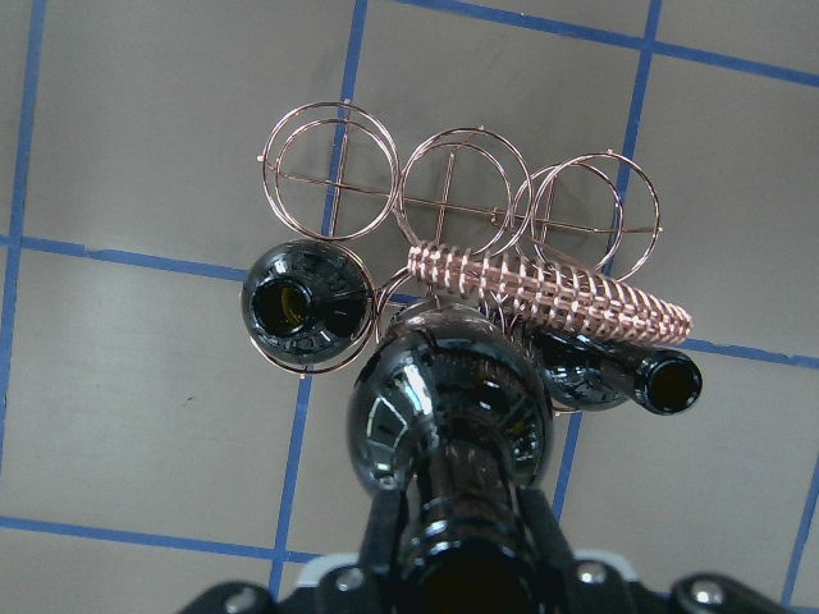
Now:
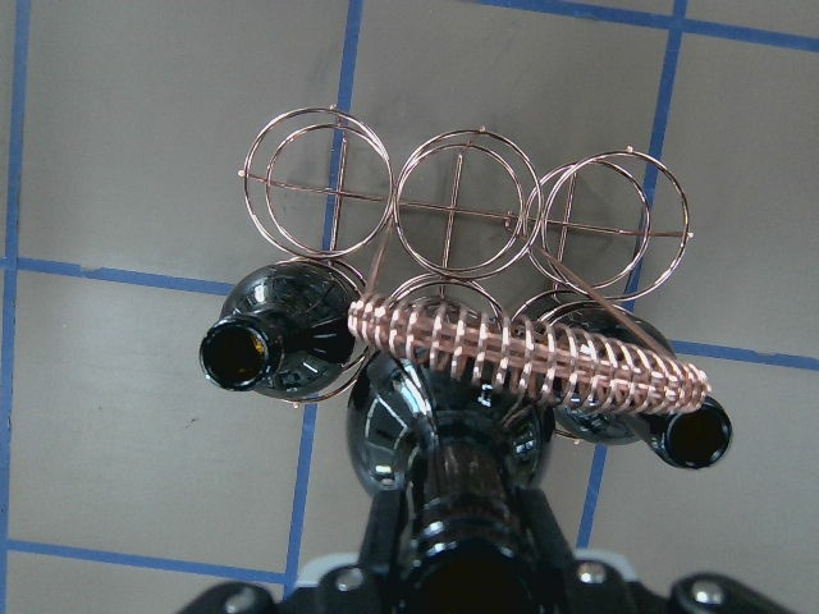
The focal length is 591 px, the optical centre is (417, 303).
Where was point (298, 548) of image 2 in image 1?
[288, 524]
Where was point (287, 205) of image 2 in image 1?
[289, 195]
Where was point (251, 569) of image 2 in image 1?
[241, 545]
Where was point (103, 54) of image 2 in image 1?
[116, 45]
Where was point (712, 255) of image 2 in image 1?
[675, 253]
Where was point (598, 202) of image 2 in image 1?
[575, 203]
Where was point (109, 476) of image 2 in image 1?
[104, 453]
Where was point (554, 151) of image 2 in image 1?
[537, 154]
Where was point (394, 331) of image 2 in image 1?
[448, 272]
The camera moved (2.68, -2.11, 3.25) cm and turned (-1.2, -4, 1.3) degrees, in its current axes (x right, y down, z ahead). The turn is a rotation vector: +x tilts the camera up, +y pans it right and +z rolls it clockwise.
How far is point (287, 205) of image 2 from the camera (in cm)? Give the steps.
Match in image 1: (289, 195)
Lens distortion: small
With the camera's turn undone = (289, 195) rotated by (1.2, 4, -1.3) degrees = (329, 186)
Parallax in x = 329 - 287 = 42 px
Pixels from centre = 329 - 417 = -88 px
Depth = (focal length · move right - pixels from centre · move ahead) / parallax = (591 · 2.68 - (-88) · 3.25) / 42 = (1583.88 - (-286)) / 42 = 1869.88 / 42 = 44.5 cm
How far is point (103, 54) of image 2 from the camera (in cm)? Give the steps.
Match in image 1: (116, 45)
Lens distortion: small
With the camera's turn undone = (116, 45) rotated by (1.2, 4, -1.3) degrees = (158, 45)
Parallax in x = 158 - 103 = 55 px
Pixels from centre = 158 - 417 = -259 px
Depth = (focal length · move right - pixels from centre · move ahead) / parallax = (591 · 2.68 - (-259) · 3.25) / 55 = (1583.88 - (-841.75)) / 55 = 2425.63 / 55 = 44.1 cm
